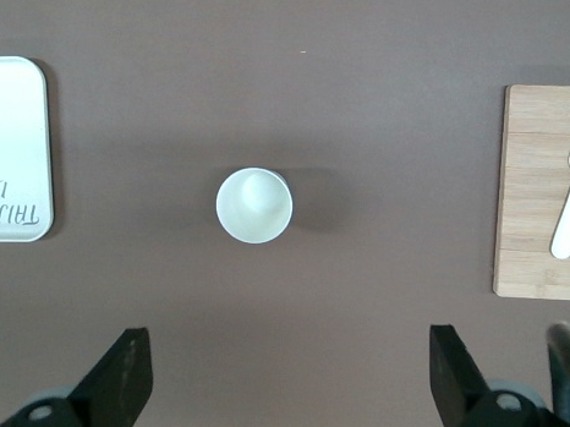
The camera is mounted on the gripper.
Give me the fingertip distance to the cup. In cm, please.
37.1 cm
